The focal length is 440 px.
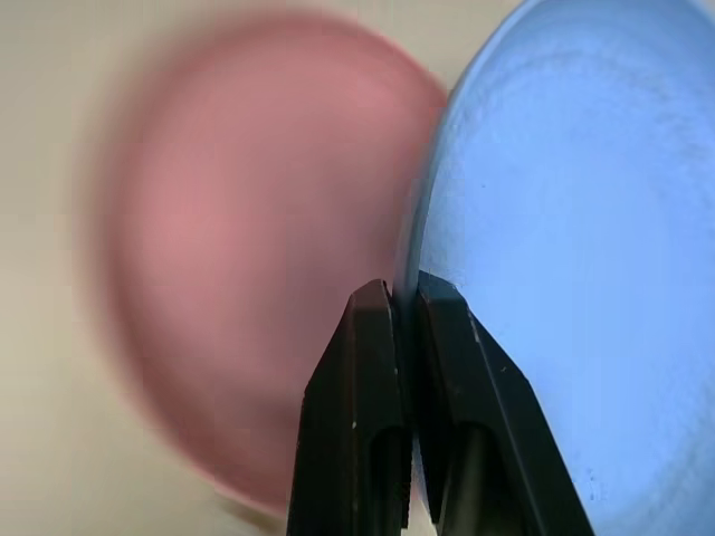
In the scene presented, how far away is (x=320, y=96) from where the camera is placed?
19.8 cm

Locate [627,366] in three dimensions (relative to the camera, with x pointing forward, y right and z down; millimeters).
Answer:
(150, 94, 35)

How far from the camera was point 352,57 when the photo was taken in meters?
0.211

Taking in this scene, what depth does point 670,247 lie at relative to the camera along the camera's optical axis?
16.4cm

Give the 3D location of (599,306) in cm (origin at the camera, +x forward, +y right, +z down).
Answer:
(14.3, 8.0, 1.3)

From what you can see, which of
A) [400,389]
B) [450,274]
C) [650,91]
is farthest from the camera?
[650,91]

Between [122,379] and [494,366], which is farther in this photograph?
[122,379]

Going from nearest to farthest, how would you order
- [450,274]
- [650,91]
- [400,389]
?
[400,389] → [450,274] → [650,91]

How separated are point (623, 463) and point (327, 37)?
0.210m

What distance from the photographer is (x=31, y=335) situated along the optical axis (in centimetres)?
12.8

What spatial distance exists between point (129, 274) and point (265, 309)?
4.9cm

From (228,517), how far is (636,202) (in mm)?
173

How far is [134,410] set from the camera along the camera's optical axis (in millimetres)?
134

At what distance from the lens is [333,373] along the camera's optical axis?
0.228 ft

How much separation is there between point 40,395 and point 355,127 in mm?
158

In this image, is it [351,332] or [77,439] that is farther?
[77,439]

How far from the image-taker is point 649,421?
155 millimetres

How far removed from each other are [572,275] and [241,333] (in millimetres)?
113

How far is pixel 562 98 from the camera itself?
134mm

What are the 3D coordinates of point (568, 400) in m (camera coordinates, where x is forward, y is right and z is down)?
(0.135, 0.066, 0.041)

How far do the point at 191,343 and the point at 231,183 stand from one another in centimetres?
6.2

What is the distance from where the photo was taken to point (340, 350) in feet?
0.240
